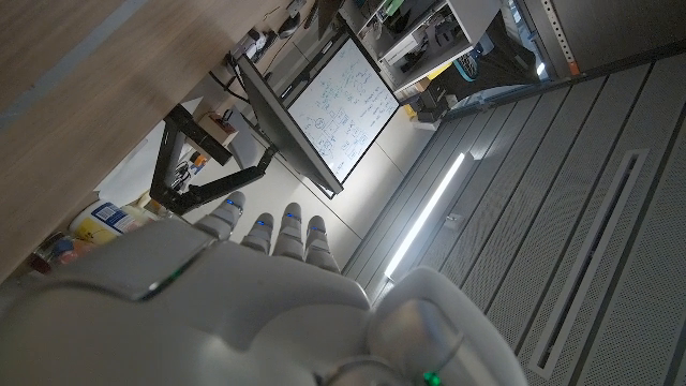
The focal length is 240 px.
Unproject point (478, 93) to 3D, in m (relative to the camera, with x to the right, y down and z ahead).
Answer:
(1.381, -0.955, 2.339)

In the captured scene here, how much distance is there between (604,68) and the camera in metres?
1.615

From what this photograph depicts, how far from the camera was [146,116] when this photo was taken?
0.396 meters

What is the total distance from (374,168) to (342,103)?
0.767 meters

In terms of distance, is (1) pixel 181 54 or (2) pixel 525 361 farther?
(2) pixel 525 361

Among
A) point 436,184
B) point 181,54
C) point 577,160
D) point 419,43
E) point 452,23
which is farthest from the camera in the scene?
point 436,184

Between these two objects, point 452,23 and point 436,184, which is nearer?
point 452,23

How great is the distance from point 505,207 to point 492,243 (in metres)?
0.269

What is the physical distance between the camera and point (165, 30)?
0.294 meters

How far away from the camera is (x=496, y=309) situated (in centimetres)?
129.2

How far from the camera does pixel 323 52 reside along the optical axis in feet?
6.574

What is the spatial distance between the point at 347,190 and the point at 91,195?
2.007 metres

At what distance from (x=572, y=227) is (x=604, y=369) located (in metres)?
0.621

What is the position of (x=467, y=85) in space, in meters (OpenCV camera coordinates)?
(1.142, -0.925, 2.094)

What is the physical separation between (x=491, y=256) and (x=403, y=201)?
1067mm

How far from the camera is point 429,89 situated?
2.178 metres

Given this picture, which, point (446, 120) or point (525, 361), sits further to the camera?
point (446, 120)

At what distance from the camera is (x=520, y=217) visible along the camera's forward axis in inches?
58.67

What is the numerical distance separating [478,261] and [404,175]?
1.322 meters

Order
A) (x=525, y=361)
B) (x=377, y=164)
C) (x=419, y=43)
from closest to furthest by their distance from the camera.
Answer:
1. (x=525, y=361)
2. (x=419, y=43)
3. (x=377, y=164)

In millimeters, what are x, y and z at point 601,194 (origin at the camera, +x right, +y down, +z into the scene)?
(1379, -20, 1244)

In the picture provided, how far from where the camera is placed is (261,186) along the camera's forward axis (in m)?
2.168

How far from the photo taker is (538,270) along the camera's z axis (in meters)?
1.251
